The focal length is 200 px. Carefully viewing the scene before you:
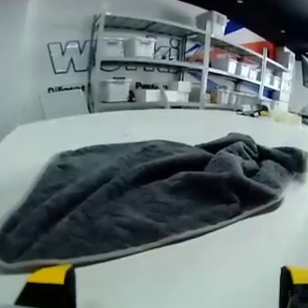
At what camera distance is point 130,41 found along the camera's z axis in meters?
2.16

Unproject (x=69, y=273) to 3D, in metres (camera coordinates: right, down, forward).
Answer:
(-0.053, 0.066, 0.091)

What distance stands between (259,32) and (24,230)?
5726 mm

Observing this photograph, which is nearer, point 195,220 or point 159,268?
point 159,268

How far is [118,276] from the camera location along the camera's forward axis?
0.15 metres

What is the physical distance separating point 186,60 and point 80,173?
358.8 cm

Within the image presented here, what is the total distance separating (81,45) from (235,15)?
10.567 ft

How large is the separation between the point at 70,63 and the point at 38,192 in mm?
2835

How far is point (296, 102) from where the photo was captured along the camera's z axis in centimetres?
437.1

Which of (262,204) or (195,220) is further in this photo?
(262,204)

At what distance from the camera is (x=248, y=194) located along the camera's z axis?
0.802 feet

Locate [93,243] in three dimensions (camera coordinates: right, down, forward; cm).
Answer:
(-6.2, 8.5, 17.2)

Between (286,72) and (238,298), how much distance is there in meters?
5.77

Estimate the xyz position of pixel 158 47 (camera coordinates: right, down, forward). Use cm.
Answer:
(0.2, -185.5, 303.9)

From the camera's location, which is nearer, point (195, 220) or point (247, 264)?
point (247, 264)

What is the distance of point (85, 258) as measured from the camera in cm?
15.5

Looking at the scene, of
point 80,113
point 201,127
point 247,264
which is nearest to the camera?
point 247,264

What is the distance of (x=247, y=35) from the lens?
3.88m

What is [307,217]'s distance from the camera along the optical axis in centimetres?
20.6

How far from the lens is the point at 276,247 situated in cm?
16.6

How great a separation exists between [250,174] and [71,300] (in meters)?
0.30

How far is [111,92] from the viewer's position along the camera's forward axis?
90.39 inches

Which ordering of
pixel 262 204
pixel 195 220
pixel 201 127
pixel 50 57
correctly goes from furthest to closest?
pixel 50 57 > pixel 201 127 > pixel 262 204 > pixel 195 220
